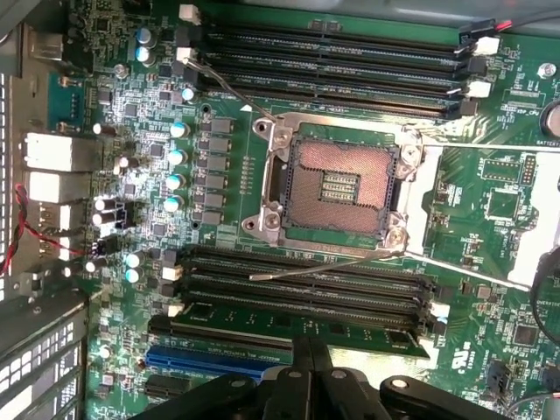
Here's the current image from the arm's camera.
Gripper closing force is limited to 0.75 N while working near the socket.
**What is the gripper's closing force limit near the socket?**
0.75 N

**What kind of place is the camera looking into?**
It is looking at a green circuit board inside a computer case.

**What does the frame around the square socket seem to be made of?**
Shiny metal

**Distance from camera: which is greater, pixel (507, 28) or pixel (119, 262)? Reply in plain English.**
Of pixel (507, 28) and pixel (119, 262), the camera is farther from pixel (119, 262).

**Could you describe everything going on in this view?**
A computer motherboard fills the view, with an open square processor socket near the middle and banks of long dark memory slots on either side of it. A blue expansion slot, rows of small components and metal port housings are also visible. A black gripper reaches in from the bottom edge.

